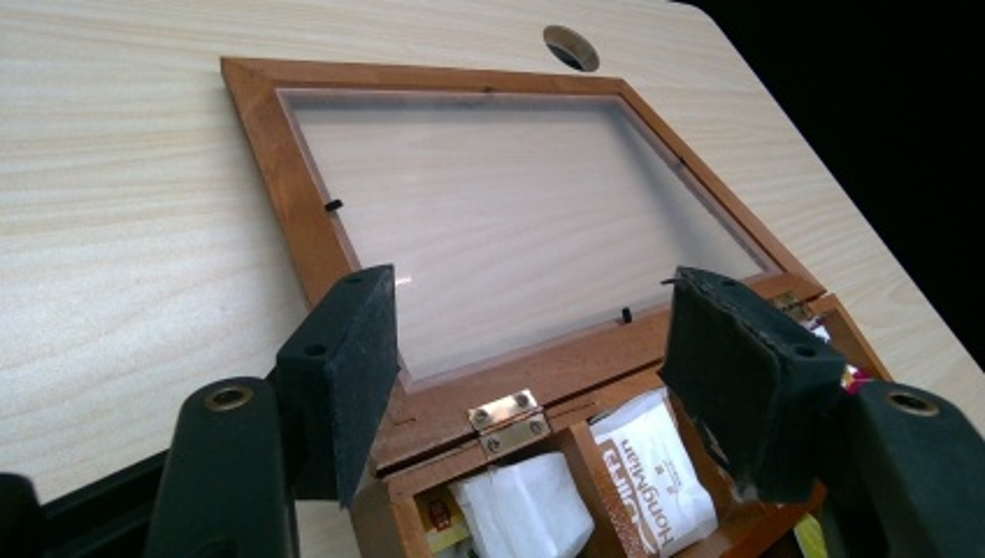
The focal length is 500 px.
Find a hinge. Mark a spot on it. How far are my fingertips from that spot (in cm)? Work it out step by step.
Where the fingertips would meet: at (538, 307), depth ~ 11.2 cm
Hinge: at (512, 421), depth ~ 15.4 cm
Ahead = object depth - fingertip depth = 15.4 - 11.2 = 4.2 cm
Right of the fingertips ~ -0.4 cm
Down from the fingertips ~ 3.7 cm
Distance = sqrt(ahead**2 + right**2 + down**2) = sqrt(4.2**2 + (-0.4)**2 + 3.7**2) = 5.6 cm
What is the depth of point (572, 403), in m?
0.166
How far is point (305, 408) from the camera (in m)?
0.072
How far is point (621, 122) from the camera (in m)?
0.362
